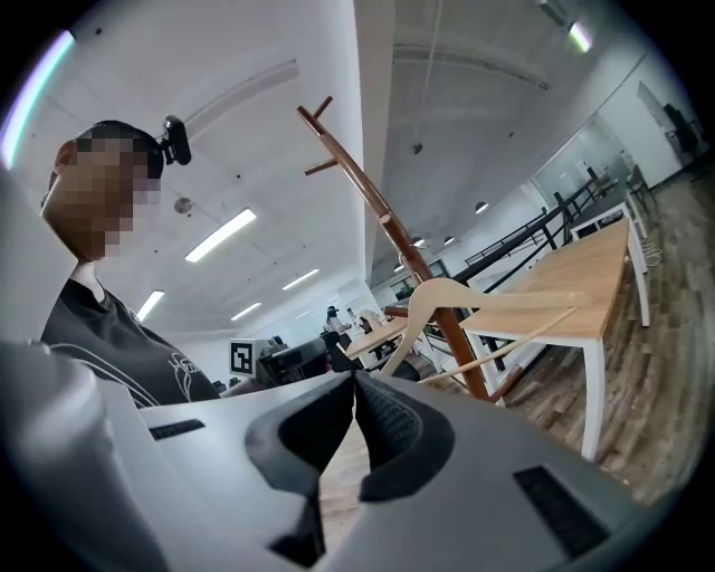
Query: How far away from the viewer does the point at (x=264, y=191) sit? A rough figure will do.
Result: 225 cm
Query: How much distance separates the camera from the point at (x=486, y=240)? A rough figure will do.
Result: 505 cm
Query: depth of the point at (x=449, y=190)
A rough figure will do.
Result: 344 cm
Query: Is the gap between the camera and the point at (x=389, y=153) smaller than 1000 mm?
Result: No
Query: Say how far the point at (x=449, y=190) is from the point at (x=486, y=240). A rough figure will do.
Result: 296 cm
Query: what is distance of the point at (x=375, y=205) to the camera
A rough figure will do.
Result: 30 cm
